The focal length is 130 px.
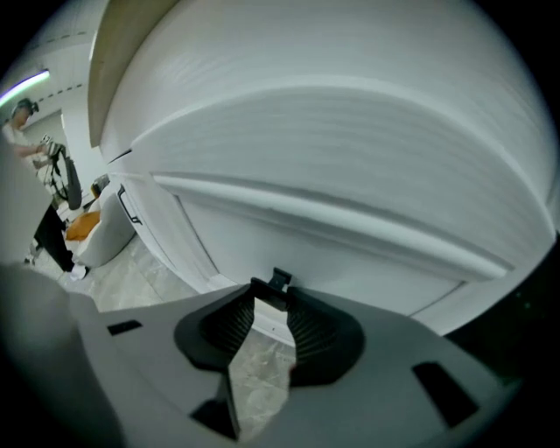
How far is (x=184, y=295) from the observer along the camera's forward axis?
0.552 m

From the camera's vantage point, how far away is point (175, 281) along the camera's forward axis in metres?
0.607

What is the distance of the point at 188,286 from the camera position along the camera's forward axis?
593 mm

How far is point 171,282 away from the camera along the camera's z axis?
23.58 inches
